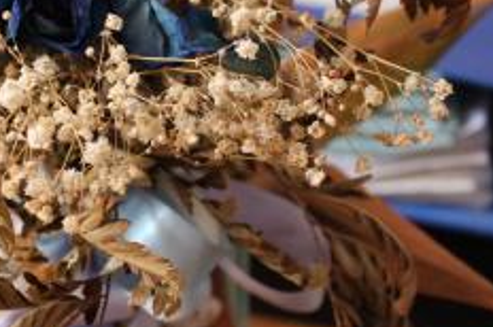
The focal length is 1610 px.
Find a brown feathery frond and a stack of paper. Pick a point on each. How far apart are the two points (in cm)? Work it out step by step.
Brown feathery frond: at (366, 300), depth ≈ 58.3 cm
Stack of paper: at (426, 160), depth ≈ 80.9 cm
Gap in the image plane ≈ 8.3 cm
Depth gap = 80.9 − 58.3 = 22.6 cm
Straight-line distance = √(gap in the image plane² + depth gap²) = √(8.3² + 22.6²) = 24.1 cm
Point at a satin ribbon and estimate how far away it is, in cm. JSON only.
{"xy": [122, 315], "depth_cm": 59.6}
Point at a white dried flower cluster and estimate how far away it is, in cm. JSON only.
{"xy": [22, 94], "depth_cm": 49.9}
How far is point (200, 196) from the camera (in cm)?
56.8
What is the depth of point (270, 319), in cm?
78.1
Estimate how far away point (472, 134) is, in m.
0.807
